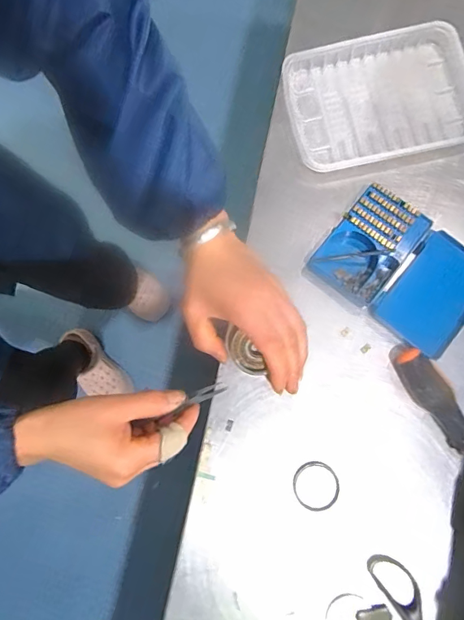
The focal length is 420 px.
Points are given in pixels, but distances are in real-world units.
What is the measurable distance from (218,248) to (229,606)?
0.308 metres

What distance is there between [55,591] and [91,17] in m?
1.341

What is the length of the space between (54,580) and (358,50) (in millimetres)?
1399

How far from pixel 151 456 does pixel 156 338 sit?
0.784m

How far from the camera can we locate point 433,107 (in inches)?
17.17

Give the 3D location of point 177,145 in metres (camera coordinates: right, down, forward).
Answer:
(-0.043, -0.130, 0.327)

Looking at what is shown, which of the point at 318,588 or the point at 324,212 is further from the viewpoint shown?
the point at 324,212

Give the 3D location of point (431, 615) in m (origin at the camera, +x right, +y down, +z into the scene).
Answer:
(0.170, 0.258, 0.357)

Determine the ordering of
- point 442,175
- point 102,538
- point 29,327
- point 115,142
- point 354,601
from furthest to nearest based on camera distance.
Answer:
point 102,538, point 29,327, point 442,175, point 354,601, point 115,142

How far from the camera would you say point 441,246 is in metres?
0.395

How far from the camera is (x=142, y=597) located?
1170 millimetres

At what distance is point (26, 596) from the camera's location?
1135 millimetres

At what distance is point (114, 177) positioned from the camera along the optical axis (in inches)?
13.19

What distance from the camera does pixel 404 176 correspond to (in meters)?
0.423

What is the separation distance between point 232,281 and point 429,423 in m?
0.223

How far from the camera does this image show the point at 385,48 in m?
0.438

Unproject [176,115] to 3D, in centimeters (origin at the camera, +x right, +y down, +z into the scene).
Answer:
(-4.3, -15.1, 32.3)

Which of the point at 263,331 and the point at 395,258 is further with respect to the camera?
the point at 395,258

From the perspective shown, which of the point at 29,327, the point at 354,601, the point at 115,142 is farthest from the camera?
the point at 29,327

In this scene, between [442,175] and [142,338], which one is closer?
[442,175]

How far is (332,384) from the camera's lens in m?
0.394

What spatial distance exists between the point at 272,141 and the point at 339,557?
40.2 centimetres

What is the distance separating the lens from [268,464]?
38.3cm
